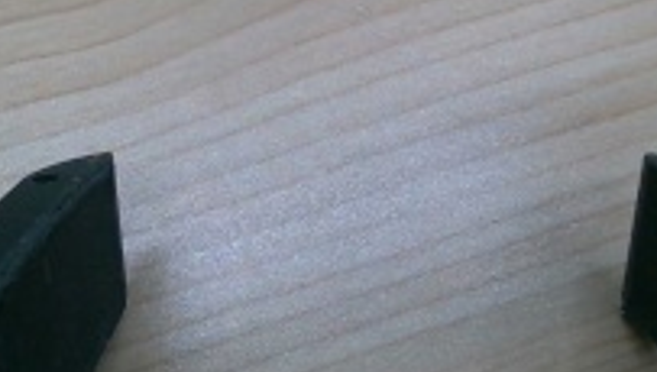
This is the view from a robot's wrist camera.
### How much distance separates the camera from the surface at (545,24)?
Around 13.5 centimetres

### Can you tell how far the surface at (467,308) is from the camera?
Around 11.4 centimetres

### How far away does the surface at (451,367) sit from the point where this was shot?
Around 11.1 centimetres

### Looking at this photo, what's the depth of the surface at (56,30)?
Around 13.1 centimetres

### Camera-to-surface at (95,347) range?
Around 8.4 centimetres

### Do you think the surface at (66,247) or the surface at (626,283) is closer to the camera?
The surface at (66,247)

